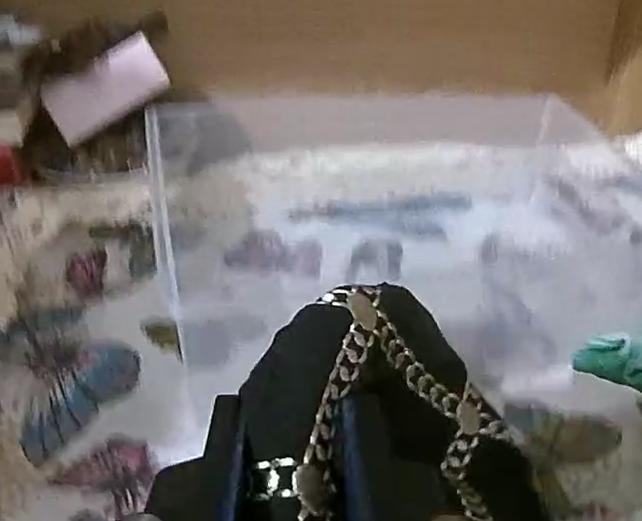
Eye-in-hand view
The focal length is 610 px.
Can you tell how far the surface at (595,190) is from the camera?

393 mm

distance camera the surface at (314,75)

450 mm

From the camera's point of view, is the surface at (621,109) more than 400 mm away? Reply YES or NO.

YES

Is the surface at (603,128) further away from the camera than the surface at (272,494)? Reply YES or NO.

YES

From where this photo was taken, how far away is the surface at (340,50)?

445 mm

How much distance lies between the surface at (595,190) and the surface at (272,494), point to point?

366 mm

